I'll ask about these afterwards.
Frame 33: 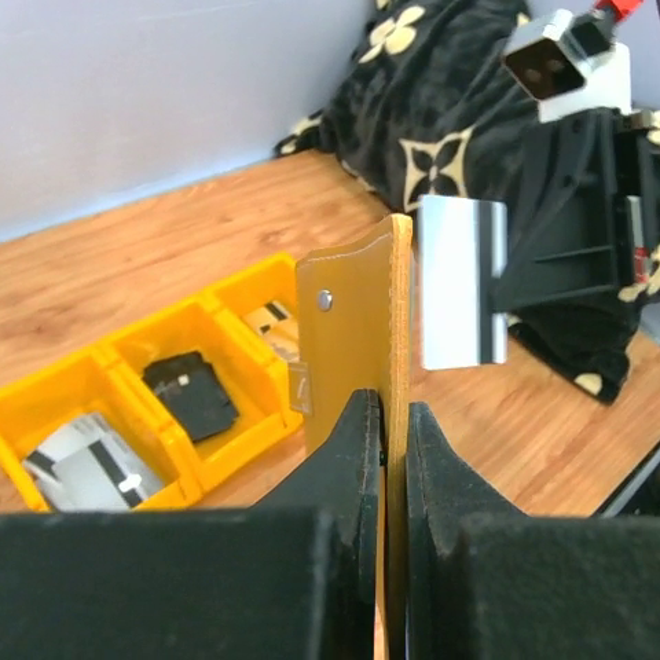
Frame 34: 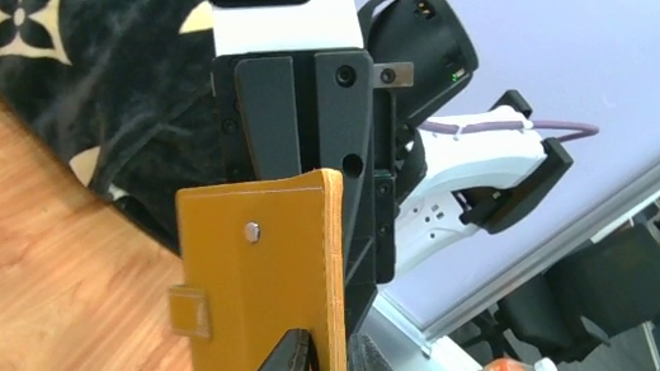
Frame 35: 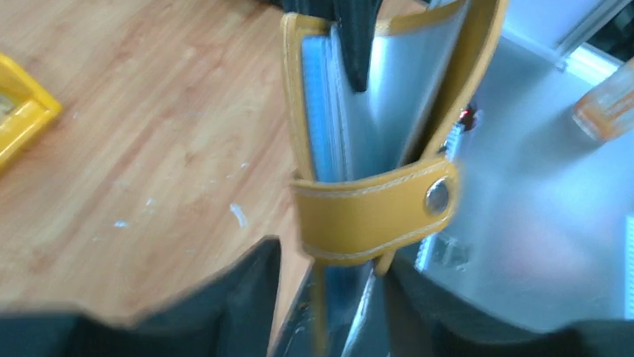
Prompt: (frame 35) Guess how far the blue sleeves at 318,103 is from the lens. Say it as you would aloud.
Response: ten centimetres

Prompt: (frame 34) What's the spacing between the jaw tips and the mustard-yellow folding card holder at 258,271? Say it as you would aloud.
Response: three centimetres

